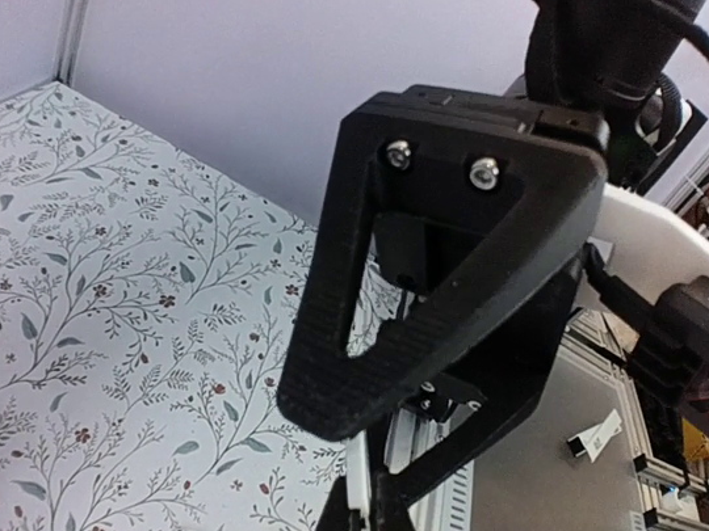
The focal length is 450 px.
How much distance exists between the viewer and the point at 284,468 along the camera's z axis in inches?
15.34

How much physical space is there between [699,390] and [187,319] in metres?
0.45

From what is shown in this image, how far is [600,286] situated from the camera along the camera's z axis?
116mm

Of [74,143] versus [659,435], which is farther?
[659,435]

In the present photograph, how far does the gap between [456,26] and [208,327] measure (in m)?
0.49

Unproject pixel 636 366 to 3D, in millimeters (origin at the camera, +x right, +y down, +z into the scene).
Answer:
(87, 31, 117)

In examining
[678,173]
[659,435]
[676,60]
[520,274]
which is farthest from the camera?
[659,435]

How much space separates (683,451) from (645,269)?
1142 mm

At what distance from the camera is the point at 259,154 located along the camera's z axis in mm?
704

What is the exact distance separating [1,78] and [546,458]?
101.3 centimetres

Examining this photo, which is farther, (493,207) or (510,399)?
(510,399)

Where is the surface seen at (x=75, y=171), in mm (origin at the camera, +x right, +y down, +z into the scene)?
(-377, -127, 517)

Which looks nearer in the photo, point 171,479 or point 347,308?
point 347,308

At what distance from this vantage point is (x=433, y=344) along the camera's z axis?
0.08 m

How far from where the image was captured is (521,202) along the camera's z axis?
0.09 metres

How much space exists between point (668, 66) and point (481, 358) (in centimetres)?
60.3

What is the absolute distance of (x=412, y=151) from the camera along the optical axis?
10.4cm

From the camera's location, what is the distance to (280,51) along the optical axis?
1.979 ft

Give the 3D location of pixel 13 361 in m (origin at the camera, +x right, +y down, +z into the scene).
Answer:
(-0.311, 0.087, 0.322)

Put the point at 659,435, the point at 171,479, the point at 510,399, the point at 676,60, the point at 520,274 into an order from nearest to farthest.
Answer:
the point at 520,274, the point at 510,399, the point at 171,479, the point at 676,60, the point at 659,435

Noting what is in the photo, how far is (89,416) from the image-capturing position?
13.04 inches

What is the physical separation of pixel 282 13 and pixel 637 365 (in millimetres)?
628

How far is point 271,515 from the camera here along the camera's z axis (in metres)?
0.35
